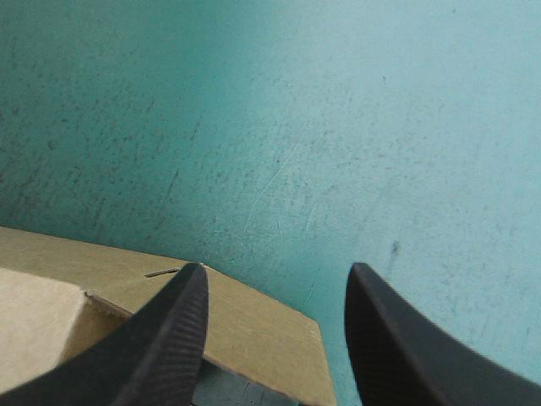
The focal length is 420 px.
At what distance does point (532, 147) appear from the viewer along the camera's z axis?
34.0 cm

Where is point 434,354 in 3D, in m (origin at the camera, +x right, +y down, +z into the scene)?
(0.029, 0.030, 0.074)

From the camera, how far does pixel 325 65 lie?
369mm

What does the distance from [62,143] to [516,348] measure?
40.6 cm

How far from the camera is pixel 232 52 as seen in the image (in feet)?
1.24

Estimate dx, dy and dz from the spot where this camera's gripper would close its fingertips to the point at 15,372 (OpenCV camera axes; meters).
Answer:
(-0.094, 0.037, 0.030)

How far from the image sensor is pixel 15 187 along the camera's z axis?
14.57 inches

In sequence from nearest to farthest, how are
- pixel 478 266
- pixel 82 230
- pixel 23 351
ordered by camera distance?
pixel 23 351
pixel 478 266
pixel 82 230

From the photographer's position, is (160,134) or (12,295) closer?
(12,295)

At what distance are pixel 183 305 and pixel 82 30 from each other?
381 mm

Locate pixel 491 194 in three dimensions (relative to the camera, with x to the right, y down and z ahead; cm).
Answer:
(17.7, 0.9, 33.6)

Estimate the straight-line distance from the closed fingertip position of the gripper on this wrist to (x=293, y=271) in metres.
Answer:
0.22

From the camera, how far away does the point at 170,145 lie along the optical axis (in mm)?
366

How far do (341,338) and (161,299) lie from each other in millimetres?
260

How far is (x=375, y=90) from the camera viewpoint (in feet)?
1.18

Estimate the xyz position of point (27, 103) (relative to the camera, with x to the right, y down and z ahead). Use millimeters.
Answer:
(-221, -73, 385)

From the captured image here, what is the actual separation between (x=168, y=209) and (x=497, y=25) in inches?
12.72

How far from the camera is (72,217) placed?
1.184 ft

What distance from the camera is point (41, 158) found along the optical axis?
1.224 feet

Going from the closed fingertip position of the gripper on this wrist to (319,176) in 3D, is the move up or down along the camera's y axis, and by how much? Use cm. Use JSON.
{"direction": "up", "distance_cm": 3.8}

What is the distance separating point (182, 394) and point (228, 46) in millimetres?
333

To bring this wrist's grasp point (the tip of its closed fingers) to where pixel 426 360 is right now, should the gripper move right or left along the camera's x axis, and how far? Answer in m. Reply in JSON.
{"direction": "right", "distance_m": 0.026}

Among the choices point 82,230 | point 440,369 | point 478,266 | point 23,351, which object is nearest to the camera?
point 440,369

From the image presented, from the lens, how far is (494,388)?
6.3 centimetres

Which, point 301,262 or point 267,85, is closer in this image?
point 301,262

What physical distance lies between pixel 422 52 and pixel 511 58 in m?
0.07

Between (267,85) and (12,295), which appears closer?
(12,295)
